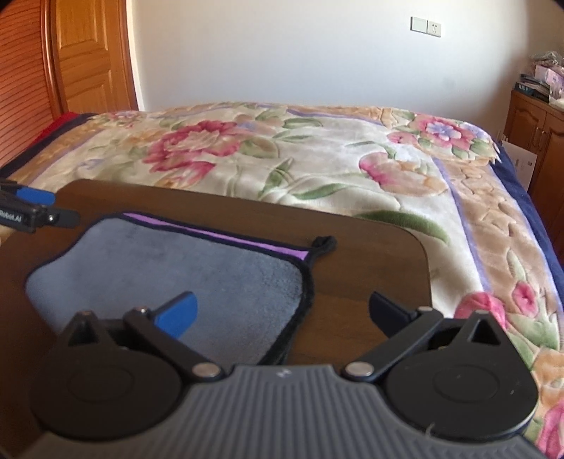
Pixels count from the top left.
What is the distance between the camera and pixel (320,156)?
Its depth is about 0.469 metres.
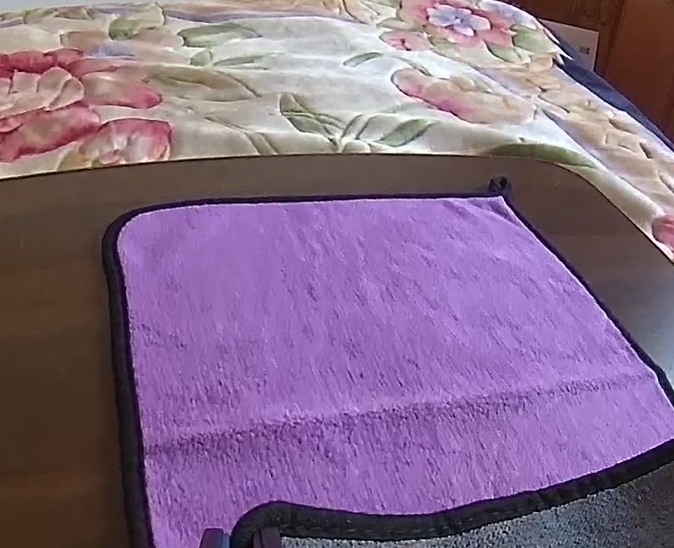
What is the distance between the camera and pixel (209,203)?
Its depth is about 0.408 metres.
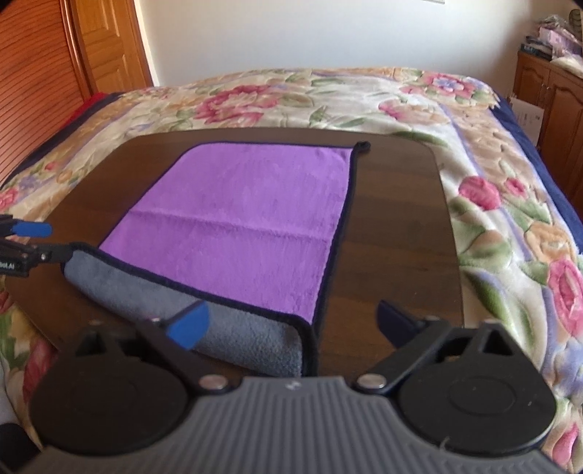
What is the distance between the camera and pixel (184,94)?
Its depth is about 0.807 metres.
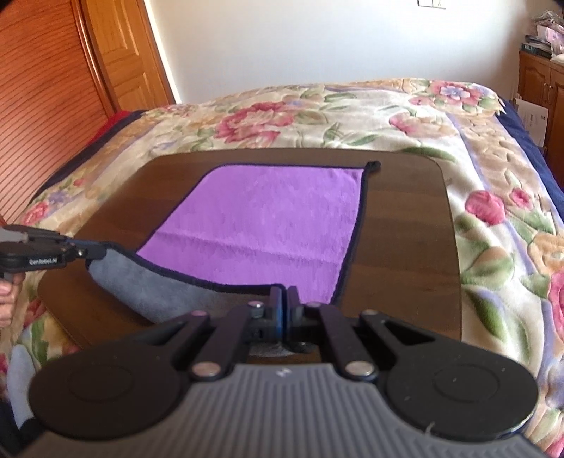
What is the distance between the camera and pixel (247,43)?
Its depth is about 1.394 metres.
